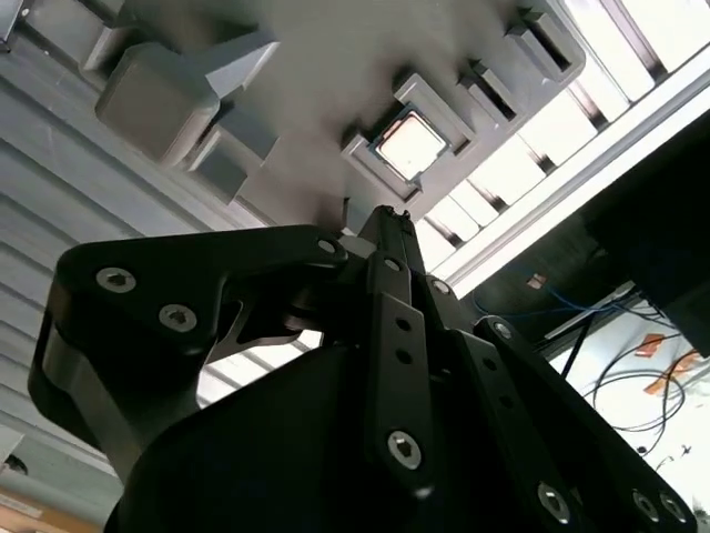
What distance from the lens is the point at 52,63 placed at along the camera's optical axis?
265 millimetres

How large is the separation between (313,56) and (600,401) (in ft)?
5.094

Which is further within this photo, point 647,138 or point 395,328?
point 647,138

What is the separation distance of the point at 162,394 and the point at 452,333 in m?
0.062

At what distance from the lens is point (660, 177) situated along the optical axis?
3.704ft

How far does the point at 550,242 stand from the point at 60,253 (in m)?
1.240

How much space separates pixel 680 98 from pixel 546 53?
10.7 centimetres

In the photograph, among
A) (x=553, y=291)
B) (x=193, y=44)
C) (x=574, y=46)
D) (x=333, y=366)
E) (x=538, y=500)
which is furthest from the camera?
(x=553, y=291)

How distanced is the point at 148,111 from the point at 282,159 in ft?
0.505

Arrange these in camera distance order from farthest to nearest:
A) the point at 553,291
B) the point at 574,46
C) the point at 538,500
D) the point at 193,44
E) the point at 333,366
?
the point at 553,291
the point at 193,44
the point at 574,46
the point at 333,366
the point at 538,500

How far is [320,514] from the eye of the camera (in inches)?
2.31

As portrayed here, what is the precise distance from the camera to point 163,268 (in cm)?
8.3

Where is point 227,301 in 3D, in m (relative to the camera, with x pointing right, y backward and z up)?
(-0.027, -0.093, -0.008)

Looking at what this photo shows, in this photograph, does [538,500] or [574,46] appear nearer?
[538,500]

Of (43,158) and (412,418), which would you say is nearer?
(412,418)

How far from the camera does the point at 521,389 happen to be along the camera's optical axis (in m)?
0.107

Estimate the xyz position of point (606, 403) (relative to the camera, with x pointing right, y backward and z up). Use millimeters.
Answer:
(833, -1437, -461)

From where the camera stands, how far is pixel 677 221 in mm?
1005

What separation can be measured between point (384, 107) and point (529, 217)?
133 millimetres

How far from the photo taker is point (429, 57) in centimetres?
25.3

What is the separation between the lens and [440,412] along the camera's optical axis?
8.5cm

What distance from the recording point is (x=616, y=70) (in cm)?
26.0

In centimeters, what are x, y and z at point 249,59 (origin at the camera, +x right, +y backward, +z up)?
(-5.1, -21.1, 9.9)
